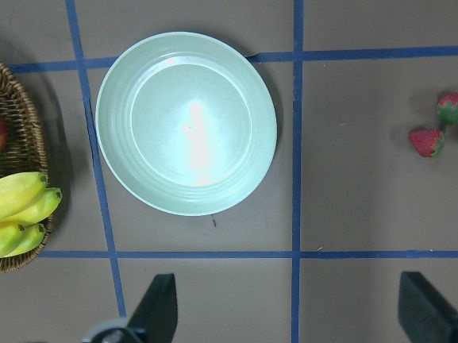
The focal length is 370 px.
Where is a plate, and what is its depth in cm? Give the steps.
Pixel: (186, 123)
Opposite edges: (186, 32), (186, 214)
Span in the image = 214 - 32 = 182 px
Physical span ≈ 19.5 cm
Distance from the camera = focal length * physical span / span in the image = 370 * 19.5 / 182 = 39.6 cm
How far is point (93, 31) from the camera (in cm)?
39.4
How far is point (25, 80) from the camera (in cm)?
41.5
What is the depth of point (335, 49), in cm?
38.8
